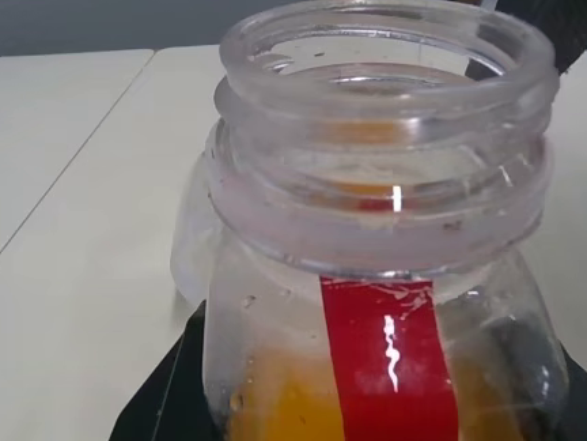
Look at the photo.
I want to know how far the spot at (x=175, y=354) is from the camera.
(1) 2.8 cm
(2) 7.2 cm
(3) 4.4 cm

2

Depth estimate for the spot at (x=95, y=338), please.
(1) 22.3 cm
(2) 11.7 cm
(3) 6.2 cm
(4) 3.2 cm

1

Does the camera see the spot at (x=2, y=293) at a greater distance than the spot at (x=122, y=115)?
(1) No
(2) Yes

1

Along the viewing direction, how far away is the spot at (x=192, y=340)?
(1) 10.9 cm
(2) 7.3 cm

2

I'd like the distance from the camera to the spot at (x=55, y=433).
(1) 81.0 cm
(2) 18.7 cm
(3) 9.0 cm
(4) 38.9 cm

2

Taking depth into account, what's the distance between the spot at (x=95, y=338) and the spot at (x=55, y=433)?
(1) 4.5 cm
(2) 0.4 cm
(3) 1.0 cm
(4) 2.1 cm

1

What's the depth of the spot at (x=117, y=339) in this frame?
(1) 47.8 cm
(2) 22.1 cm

2

